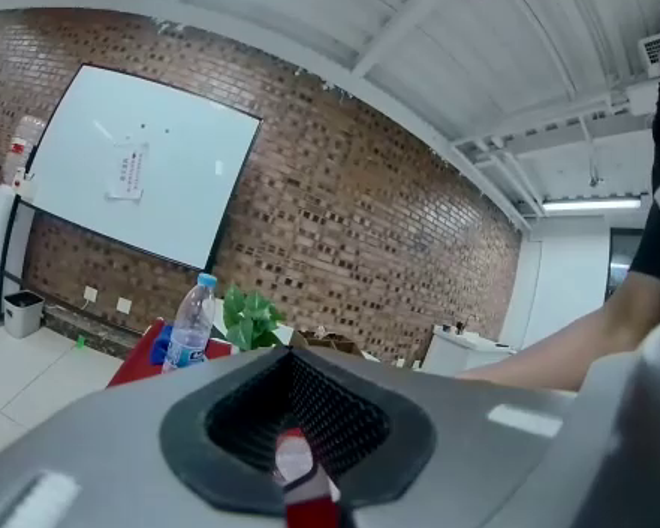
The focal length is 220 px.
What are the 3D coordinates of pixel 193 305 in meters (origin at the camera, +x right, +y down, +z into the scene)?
(-0.221, 0.074, 0.329)

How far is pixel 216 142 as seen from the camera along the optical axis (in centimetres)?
99.0

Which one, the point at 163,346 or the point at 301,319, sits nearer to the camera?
the point at 163,346

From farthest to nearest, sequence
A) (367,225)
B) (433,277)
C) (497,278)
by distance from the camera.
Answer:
(497,278) → (433,277) → (367,225)

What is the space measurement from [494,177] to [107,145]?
4.037m

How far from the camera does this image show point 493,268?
2879mm

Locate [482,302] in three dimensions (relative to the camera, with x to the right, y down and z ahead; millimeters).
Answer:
(2043, 544, 2842)

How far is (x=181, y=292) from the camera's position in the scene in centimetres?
128.7

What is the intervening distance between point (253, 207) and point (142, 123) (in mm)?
851

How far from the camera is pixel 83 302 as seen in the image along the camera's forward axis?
0.975 m

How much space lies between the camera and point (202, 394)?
63 millimetres

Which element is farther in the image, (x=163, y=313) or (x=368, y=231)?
(x=368, y=231)

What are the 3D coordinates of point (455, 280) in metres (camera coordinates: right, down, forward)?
(1.421, 0.203, 2.481)

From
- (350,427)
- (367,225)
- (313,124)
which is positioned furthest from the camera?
(367,225)

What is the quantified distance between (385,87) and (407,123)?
0.463m

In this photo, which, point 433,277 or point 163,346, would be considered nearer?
point 163,346

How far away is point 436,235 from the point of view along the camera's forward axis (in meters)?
2.248

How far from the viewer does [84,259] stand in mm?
953

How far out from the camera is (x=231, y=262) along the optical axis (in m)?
1.406

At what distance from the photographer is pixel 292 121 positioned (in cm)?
147.1

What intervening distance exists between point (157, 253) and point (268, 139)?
1.067 meters

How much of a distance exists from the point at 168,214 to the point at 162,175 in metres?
0.209

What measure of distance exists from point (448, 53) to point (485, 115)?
82.6 centimetres
